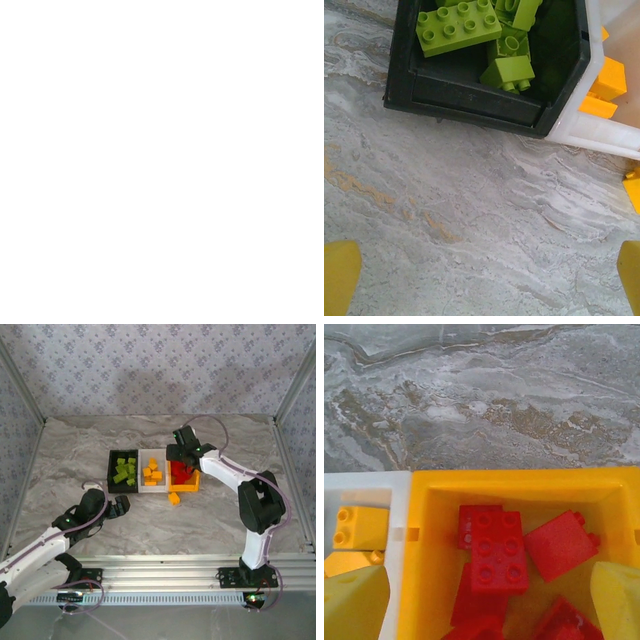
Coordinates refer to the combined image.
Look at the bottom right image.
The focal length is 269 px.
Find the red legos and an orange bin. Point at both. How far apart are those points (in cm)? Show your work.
Red legos: pixel (498, 551), depth ≈ 15.6 cm
Orange bin: pixel (527, 479), depth ≈ 13.8 cm
Difference across the image ≈ 4.4 cm
Depth difference = 15.6 − 13.8 = 1.8 cm
Distance = √(difference across the image² + depth difference²) = √(4.4² + 1.8²) = 4.8 cm
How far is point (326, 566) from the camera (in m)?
0.188
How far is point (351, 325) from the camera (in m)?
0.292
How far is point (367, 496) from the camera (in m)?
0.170
